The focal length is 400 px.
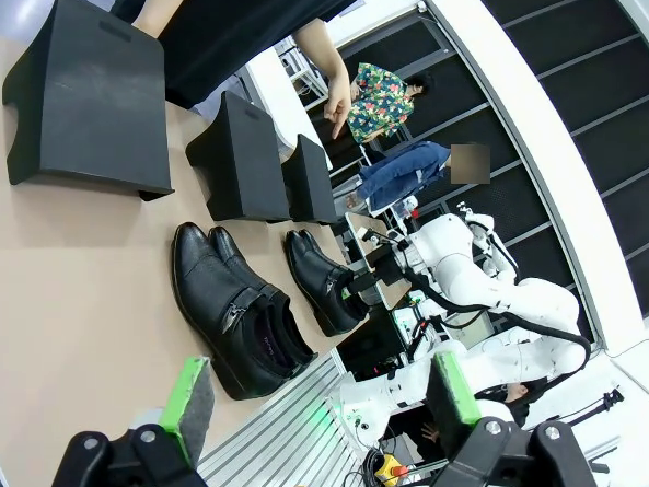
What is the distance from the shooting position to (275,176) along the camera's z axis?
830mm

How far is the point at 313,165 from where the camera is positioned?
1.11 m

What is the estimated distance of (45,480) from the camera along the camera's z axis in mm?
232

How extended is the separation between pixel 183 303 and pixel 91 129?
0.26 metres

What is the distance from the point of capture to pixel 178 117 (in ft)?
2.40

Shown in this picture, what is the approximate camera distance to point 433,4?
14.371ft

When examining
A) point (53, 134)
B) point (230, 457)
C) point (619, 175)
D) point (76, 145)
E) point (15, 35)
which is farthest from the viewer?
point (619, 175)

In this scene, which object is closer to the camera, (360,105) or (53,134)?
(53,134)

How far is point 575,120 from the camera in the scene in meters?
3.98

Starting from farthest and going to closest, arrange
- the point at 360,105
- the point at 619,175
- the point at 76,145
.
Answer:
the point at 619,175 → the point at 360,105 → the point at 76,145

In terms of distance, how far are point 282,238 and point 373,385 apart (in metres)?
0.52

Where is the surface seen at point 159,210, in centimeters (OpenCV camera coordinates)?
(-24.8, -5.0, 56.1)

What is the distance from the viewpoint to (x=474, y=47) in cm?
428.6

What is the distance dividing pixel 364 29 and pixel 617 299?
15.826 ft

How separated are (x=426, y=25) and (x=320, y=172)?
4.63 m

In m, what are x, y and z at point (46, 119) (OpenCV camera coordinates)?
(-0.279, -0.126, 0.317)

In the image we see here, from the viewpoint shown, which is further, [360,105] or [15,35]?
[360,105]

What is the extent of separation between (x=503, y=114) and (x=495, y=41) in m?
0.96

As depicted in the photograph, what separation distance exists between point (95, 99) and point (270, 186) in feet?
1.46

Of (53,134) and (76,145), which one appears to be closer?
(53,134)

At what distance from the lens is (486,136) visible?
15.033ft

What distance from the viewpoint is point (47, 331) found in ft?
1.02

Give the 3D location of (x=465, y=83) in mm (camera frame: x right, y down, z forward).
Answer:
(1802, -2052, 4591)
